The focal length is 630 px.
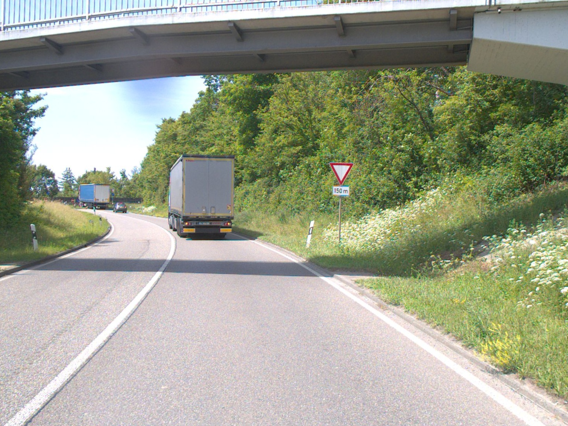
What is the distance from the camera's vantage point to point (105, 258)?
19.8 m

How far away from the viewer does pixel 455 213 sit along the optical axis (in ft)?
60.2

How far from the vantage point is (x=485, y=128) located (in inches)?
892

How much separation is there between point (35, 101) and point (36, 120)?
1.25 m

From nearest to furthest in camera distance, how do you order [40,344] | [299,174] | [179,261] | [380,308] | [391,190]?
[40,344] → [380,308] → [179,261] → [391,190] → [299,174]

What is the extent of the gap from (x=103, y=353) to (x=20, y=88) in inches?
501

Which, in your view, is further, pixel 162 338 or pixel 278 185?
pixel 278 185

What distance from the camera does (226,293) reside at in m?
11.6

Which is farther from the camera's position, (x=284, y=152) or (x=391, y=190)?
(x=284, y=152)

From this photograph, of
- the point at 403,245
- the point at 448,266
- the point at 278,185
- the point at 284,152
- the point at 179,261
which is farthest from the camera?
the point at 278,185

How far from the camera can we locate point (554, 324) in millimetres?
7160

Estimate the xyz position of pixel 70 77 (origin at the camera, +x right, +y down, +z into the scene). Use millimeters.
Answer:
(-5827, -3507, 16977)

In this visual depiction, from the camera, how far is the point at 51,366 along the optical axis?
611 cm

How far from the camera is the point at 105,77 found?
16746 millimetres

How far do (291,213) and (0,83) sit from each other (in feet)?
76.9

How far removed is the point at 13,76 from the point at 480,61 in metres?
12.1

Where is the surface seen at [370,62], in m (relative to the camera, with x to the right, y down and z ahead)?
(2.08, -3.45, 15.15)

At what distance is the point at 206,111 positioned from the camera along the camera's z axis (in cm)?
7537

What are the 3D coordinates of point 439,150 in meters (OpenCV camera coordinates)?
(5.74, -2.20, 23.39)

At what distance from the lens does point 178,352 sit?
678 cm

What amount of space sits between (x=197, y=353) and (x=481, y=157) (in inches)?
653

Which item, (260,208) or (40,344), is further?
(260,208)

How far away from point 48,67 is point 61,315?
311 inches
